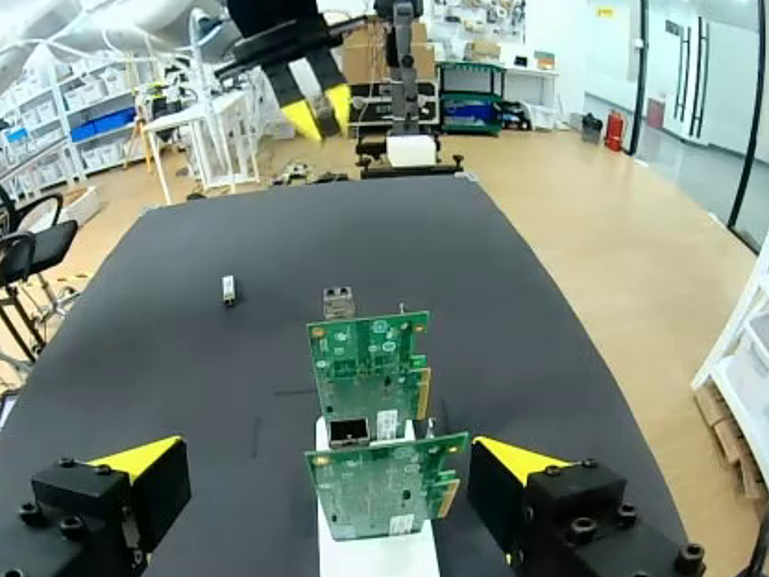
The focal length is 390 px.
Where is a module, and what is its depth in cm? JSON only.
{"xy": [370, 374], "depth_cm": 22.6}
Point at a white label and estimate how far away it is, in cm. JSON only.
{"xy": [387, 420], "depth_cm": 25.7}
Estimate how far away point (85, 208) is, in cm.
270.6
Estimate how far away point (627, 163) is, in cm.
294.3
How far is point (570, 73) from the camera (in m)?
3.473
